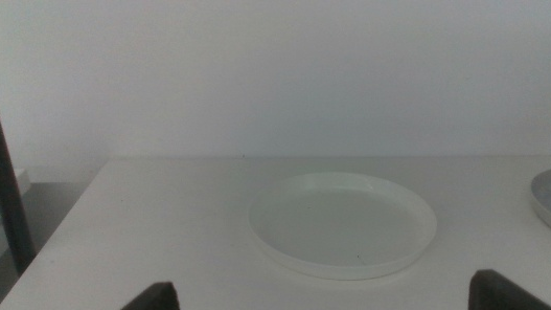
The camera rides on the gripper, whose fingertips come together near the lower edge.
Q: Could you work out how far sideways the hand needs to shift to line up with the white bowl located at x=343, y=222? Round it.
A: right: 3 centimetres
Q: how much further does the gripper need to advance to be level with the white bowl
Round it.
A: 34 centimetres
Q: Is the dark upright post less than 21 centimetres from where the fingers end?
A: no
